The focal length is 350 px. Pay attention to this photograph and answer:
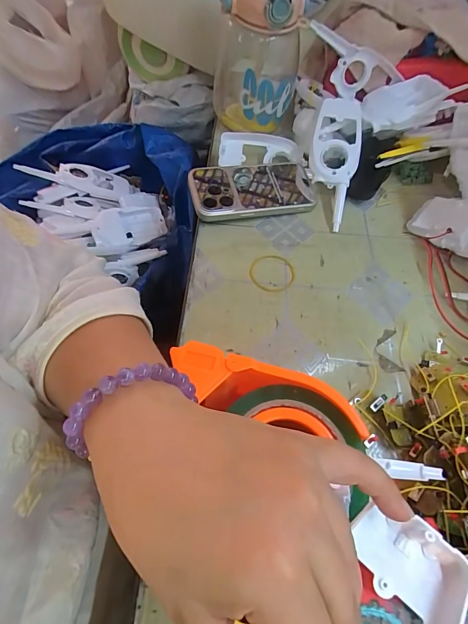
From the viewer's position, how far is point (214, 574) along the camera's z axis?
0.361 feet

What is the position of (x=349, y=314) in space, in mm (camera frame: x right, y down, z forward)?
(117, 2, 357)

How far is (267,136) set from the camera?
18.20 inches

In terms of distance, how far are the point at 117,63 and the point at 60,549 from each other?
1.11 meters

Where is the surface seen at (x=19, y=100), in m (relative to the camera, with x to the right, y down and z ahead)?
(-0.576, -0.570, 0.953)

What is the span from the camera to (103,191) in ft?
1.90

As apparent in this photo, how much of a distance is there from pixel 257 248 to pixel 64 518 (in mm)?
302

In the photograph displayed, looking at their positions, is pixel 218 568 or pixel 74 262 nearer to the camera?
pixel 218 568

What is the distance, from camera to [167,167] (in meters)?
0.56

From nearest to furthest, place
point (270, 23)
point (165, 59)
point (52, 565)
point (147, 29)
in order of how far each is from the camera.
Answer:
point (52, 565)
point (270, 23)
point (165, 59)
point (147, 29)

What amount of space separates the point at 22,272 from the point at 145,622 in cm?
23.4

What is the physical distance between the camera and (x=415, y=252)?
0.40 m

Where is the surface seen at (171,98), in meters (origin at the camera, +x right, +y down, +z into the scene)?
(-0.115, -0.394, 0.653)

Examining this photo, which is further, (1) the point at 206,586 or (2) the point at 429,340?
(2) the point at 429,340

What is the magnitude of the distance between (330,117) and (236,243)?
0.20 metres

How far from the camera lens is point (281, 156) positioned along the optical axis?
1.555 feet

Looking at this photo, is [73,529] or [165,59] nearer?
[73,529]

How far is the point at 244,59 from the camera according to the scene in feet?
1.88

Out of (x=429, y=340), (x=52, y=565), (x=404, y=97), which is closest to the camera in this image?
(x=52, y=565)

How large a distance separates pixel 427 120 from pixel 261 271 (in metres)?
0.30

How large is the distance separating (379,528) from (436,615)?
0.125ft

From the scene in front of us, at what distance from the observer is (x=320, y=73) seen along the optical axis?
54.6cm

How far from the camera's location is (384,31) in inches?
17.07
